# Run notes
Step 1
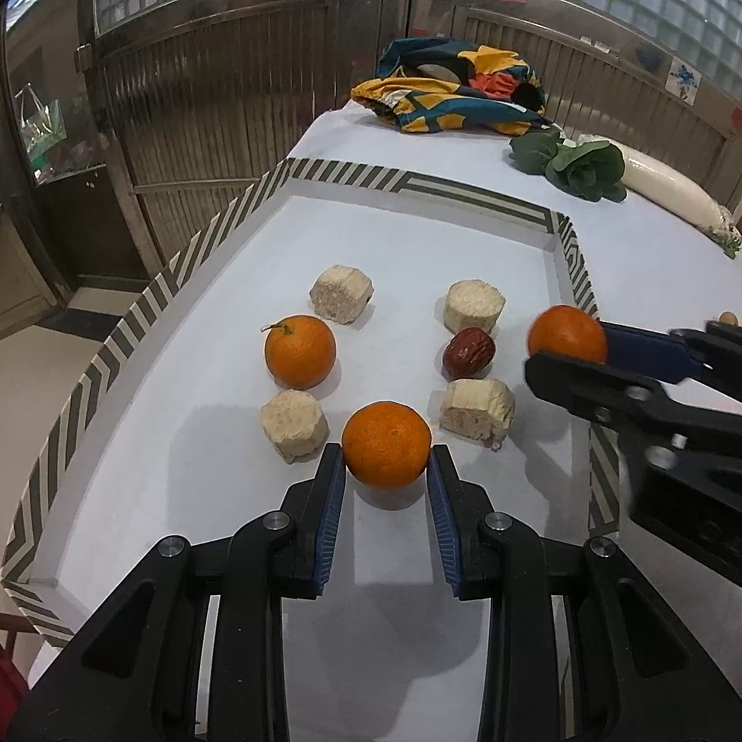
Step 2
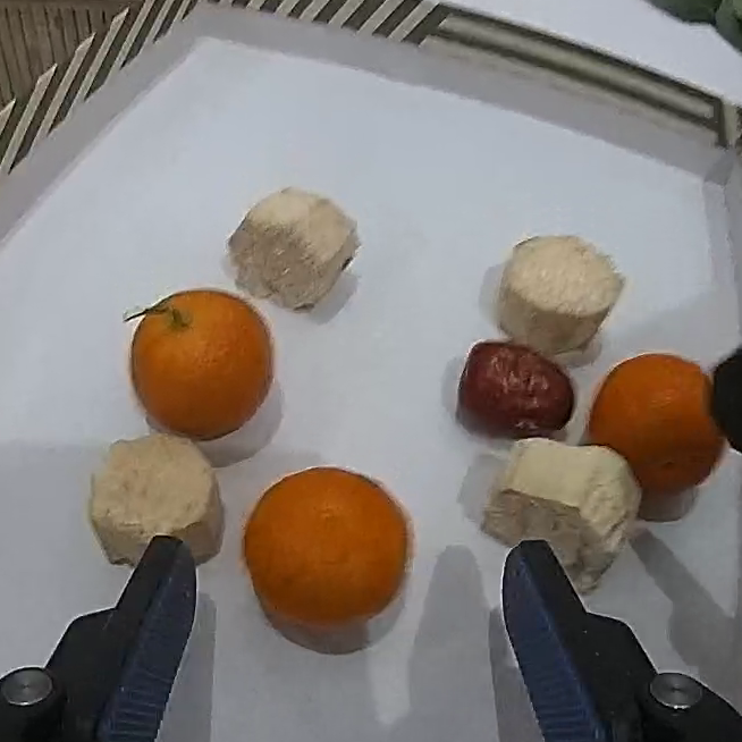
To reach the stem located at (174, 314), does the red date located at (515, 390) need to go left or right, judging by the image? left
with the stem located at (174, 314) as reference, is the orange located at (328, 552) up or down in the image down
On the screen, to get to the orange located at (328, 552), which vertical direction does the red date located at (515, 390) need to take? down
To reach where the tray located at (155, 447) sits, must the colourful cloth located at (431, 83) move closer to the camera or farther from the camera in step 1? closer
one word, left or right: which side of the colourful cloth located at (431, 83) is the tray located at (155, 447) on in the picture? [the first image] left
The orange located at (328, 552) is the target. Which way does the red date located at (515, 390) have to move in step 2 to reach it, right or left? left
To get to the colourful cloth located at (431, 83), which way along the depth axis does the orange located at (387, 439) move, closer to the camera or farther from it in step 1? farther
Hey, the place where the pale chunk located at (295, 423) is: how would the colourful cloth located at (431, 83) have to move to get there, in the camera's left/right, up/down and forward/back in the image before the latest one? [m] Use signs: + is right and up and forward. (-0.099, -0.409, -0.218)
